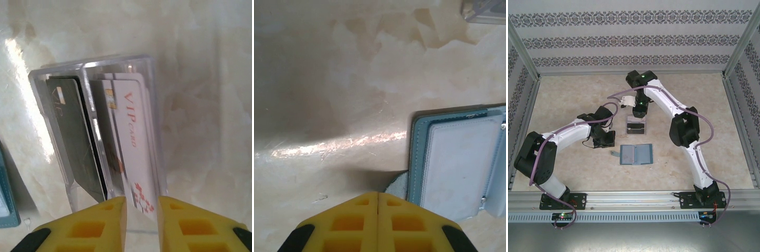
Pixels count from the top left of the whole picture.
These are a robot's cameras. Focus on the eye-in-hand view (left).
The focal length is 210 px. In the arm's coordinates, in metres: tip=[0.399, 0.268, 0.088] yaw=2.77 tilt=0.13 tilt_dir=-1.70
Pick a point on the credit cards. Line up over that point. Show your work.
Credit cards: at (133, 131)
Spot straight below the gripper: (143, 177)
Error right in the picture: about -0.005 m
Error up in the picture: about 0.027 m
Picture right, in the arm's axes = (cos(yaw), sin(yaw)) = (cos(2.77), sin(2.77)) = (-0.932, 0.363)
Picture up, in the arm's axes = (-sin(yaw), cos(yaw)) = (-0.363, -0.932)
Move = error right * picture right + error up * picture up = -0.005 * (-0.932, 0.363) + 0.027 * (-0.363, -0.932) = (-0.005, -0.027) m
Goal = tip + move = (0.399, 0.268) + (-0.005, -0.027) = (0.394, 0.241) m
Length of the move = sqrt((-0.005)^2 + (-0.027)^2) = 0.027 m
Lined up already (within 0.02 m)? 0.027 >= 0.02, so no
